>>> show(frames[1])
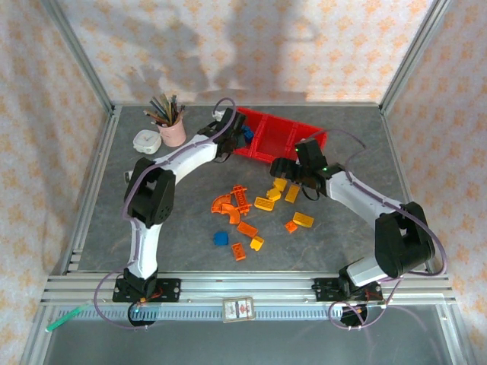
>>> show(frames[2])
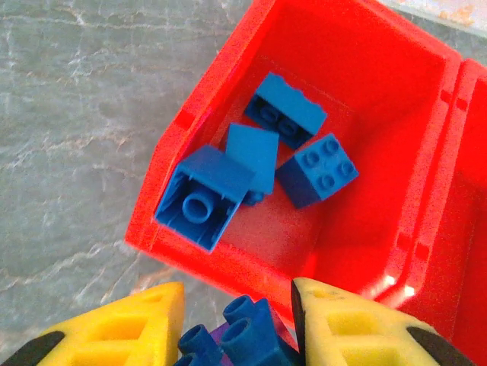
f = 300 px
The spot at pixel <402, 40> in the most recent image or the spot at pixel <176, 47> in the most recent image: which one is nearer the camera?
the spot at pixel <402, 40> in the most recent image
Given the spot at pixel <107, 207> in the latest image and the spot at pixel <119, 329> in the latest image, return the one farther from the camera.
the spot at pixel <107, 207> in the latest image
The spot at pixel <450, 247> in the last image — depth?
about 0.231 m
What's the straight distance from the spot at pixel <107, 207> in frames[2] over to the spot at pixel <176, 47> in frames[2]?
about 0.127 m
